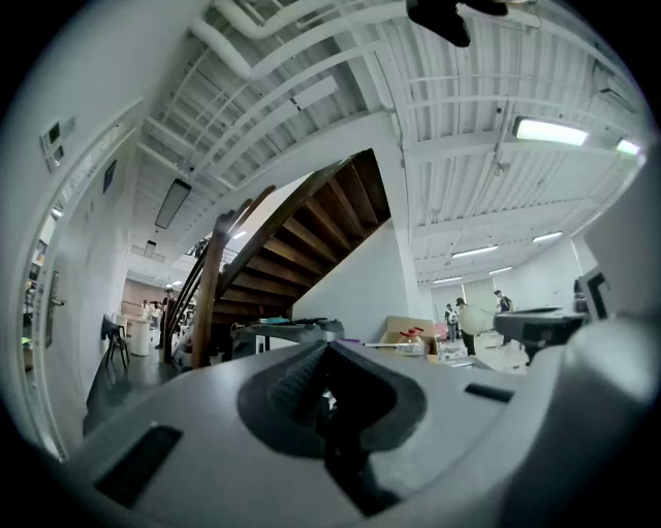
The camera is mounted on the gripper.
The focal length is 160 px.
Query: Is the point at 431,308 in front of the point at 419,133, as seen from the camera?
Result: no
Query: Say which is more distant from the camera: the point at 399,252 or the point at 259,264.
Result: point at 399,252
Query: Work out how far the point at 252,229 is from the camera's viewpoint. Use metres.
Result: 1.79
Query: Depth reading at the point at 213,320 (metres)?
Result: 1.65
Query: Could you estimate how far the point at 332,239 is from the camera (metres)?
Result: 1.93
